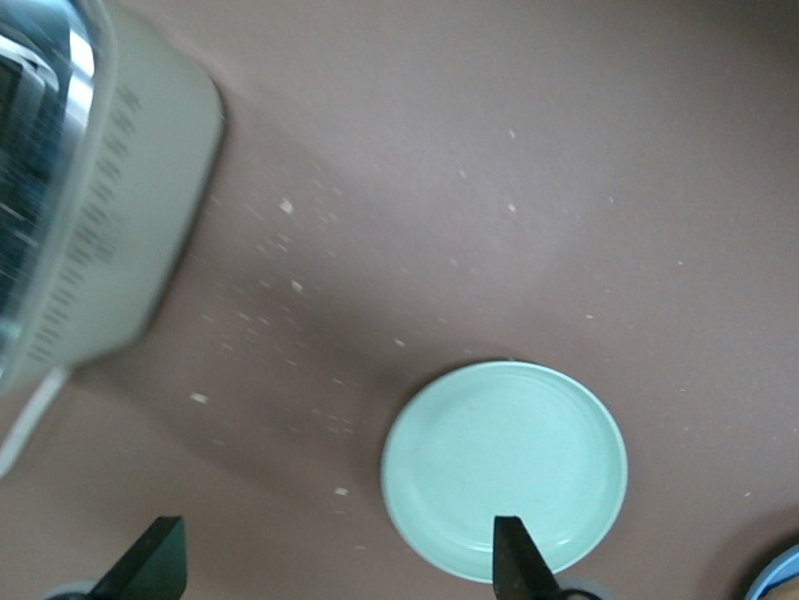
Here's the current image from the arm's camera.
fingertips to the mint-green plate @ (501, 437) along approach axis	27.8 centimeters
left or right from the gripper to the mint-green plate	right
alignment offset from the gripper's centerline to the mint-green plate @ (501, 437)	right: 11.9 centimeters; down: 5.5 centimeters
